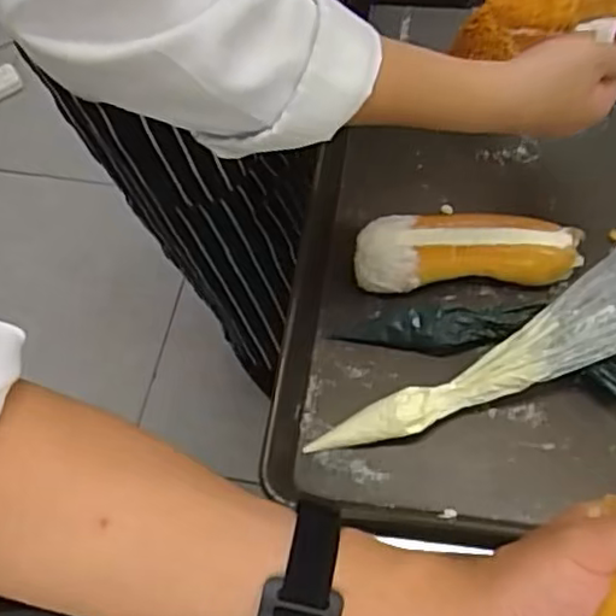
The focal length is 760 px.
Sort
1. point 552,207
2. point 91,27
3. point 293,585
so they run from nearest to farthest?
point 293,585 → point 91,27 → point 552,207

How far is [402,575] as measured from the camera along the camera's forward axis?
0.342 metres

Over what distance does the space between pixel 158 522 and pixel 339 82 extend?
0.845ft

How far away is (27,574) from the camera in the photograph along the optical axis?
0.338 m

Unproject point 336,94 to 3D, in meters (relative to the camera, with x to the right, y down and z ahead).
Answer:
(0.017, -0.123, 0.435)

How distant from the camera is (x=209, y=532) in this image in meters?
0.334

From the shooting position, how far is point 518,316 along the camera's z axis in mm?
612

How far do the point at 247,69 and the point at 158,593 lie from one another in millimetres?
271

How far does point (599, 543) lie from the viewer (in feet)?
1.054

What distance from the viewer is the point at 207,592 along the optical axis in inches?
13.11

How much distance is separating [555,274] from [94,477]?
445mm

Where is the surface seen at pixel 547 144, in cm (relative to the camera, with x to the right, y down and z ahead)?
(23.3, -15.9, 72.2)

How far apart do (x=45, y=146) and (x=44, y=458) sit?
1.771 meters

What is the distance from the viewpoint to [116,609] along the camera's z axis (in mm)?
341

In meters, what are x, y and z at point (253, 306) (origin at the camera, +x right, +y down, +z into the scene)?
(-0.066, -0.002, 0.945)

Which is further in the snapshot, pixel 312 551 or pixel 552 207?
pixel 552 207

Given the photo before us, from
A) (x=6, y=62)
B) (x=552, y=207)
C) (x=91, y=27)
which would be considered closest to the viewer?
(x=91, y=27)

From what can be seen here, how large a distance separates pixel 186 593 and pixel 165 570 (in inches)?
0.55

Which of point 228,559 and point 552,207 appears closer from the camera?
point 228,559

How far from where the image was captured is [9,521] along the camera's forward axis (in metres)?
0.333

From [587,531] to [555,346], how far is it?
260 mm

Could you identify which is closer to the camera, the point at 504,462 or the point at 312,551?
the point at 312,551

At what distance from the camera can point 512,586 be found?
1.074 ft
